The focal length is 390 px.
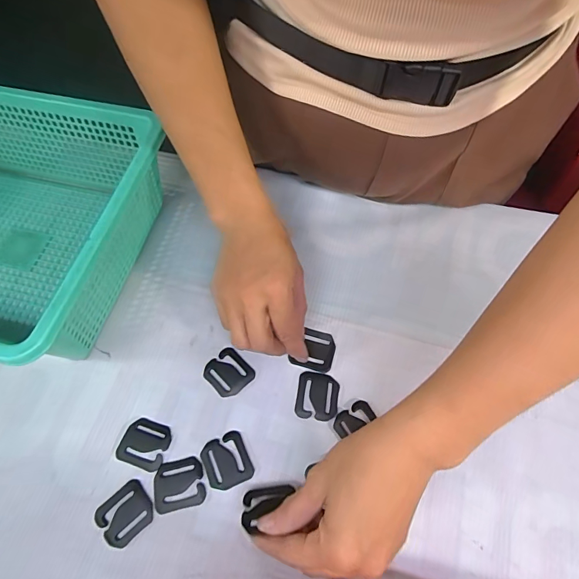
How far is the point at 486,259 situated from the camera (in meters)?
0.39

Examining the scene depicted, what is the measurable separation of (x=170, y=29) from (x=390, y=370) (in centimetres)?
30.7

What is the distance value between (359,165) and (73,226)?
0.31 meters

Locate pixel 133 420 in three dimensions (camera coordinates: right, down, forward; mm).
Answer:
(-132, 110, 332)

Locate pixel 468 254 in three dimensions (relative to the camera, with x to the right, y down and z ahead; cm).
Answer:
(18.0, -3.5, 39.8)

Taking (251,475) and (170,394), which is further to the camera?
(170,394)

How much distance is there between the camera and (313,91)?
0.29 meters

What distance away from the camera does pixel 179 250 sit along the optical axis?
40.9 centimetres

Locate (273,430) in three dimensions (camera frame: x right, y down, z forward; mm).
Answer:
(-13, 117, 326)

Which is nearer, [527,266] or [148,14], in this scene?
[527,266]

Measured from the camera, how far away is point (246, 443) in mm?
322

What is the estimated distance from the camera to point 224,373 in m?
0.35

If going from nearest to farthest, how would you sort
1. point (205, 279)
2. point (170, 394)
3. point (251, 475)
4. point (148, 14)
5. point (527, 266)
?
point (527, 266) < point (148, 14) < point (251, 475) < point (170, 394) < point (205, 279)

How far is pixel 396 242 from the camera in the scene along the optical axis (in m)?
0.41

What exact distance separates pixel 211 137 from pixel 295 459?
256 millimetres

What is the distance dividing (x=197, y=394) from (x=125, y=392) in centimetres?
6.3

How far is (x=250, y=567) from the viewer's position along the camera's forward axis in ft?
0.92

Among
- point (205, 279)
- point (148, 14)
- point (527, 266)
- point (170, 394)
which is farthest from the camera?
point (205, 279)

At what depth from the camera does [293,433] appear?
1.062 ft

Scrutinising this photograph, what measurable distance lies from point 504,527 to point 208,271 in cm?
32.4

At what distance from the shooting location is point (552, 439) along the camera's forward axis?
0.31 metres

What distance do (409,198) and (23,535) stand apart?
0.43m
